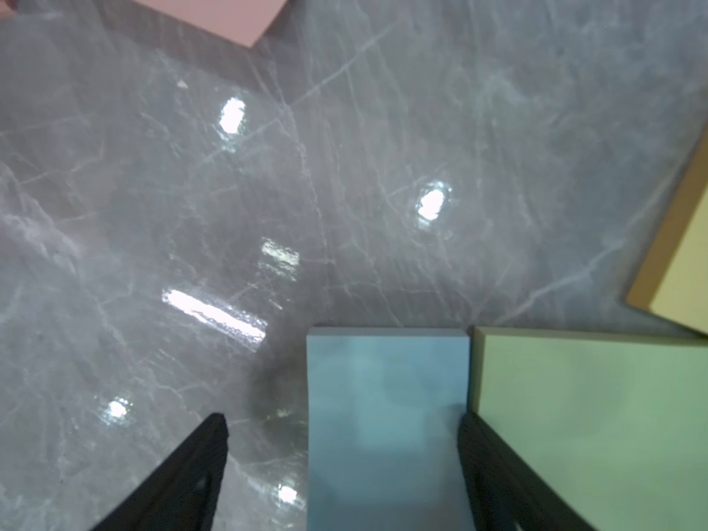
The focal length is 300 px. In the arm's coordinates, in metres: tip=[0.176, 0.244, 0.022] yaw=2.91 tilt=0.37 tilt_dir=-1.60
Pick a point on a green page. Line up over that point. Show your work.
Green page: pixel (616, 412)
Going straight down, the gripper lands at: (346, 421)
Gap right in the picture ≈ 0.083 m
Gap up in the picture ≈ 0.008 m
Picture right, in the arm's axes = (cos(yaw), sin(yaw)) = (cos(2.91), sin(2.91)) = (-0.973, 0.230)
Picture up, in the arm's axes = (-sin(yaw), cos(yaw)) = (-0.230, -0.973)
Move = gap right × picture right + gap up × picture up = 0.083 × (-0.973, 0.230) + 0.008 × (-0.230, -0.973) = (-0.083, 0.011) m
New position = tip + move = (0.176, 0.244) + (-0.083, 0.011) = (0.093, 0.255) m
Length of the move = √((-0.083)² + 0.011²) = 0.084 m
Already lined up (within 0.02 m)? 0.084 ≥ 0.02, so no
